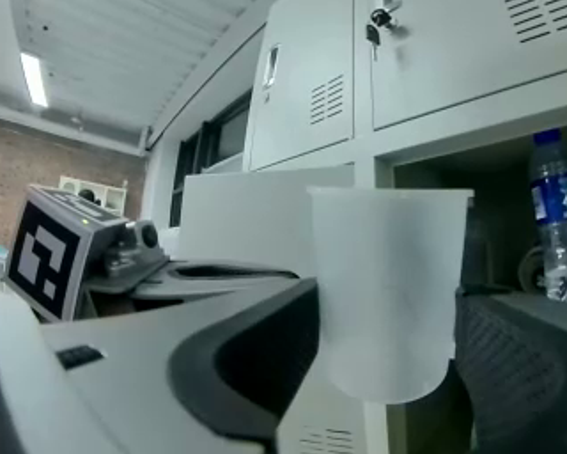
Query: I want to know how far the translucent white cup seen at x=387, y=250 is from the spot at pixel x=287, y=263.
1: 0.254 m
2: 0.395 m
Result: 1
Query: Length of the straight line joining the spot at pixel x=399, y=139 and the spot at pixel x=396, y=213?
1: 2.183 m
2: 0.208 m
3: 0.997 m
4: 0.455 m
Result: 2
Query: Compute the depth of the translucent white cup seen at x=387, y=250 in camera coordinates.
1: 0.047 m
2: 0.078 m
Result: 2
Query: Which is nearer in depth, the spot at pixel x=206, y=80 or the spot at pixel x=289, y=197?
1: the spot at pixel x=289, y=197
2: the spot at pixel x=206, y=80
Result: 1
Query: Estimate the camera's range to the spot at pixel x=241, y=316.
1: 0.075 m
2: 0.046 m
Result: 1
